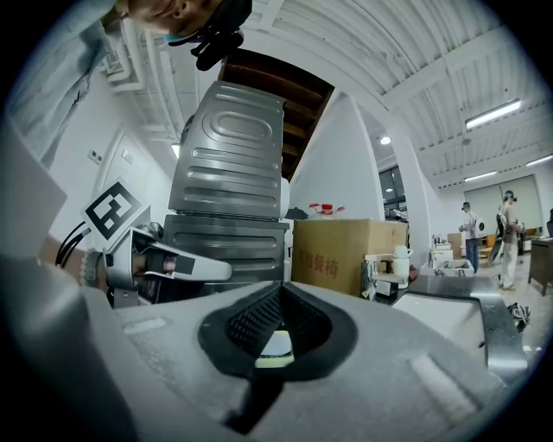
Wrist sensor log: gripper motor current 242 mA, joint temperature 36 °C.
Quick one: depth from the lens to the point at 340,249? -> ~54.7 centimeters.
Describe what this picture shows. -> A wide-angle view from a gripper shows a bright indoor workspace with people, a large box, stacked grey panelled objects and a wooden-looking structure overhead.
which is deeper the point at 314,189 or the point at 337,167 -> The point at 314,189.
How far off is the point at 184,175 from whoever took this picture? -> ~45.9 centimeters.
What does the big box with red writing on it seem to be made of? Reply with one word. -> Cardboard
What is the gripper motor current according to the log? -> The gripper motor current is 242 mA.
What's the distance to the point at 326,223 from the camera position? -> ~63.8 centimeters.
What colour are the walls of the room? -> The walls are white.
